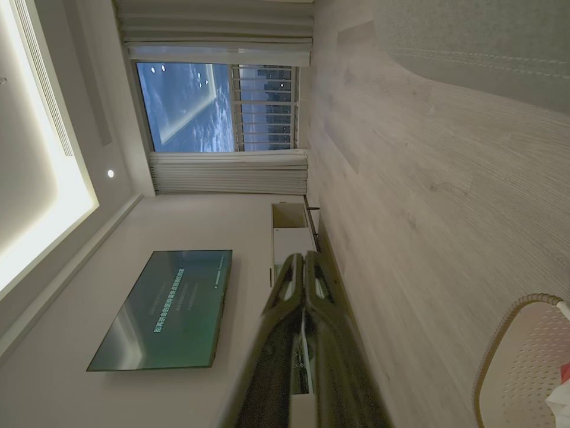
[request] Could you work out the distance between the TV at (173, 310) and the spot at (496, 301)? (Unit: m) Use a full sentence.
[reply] The segment joining the TV at (173, 310) and the spot at (496, 301) has a length of 1.9 m.
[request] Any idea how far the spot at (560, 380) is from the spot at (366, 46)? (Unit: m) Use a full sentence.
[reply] Going straight from the spot at (560, 380) to the spot at (366, 46) covers 1.5 m.
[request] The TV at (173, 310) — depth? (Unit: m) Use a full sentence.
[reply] The camera is separated from the TV at (173, 310) by 2.0 m.
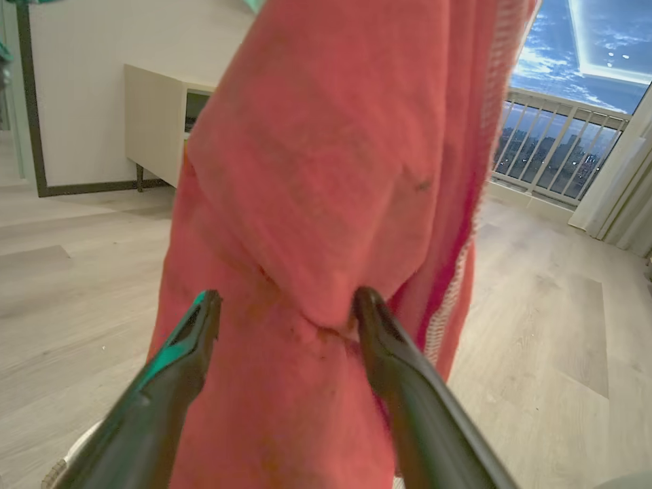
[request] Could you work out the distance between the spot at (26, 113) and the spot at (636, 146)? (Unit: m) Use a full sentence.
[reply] The segment joining the spot at (26, 113) and the spot at (636, 146) has a length of 3.8 m.
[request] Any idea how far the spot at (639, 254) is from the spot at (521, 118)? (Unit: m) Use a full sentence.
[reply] Going straight from the spot at (639, 254) to the spot at (521, 118) covers 1.5 m.
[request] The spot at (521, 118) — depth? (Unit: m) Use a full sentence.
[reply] The camera is separated from the spot at (521, 118) by 3.3 m.
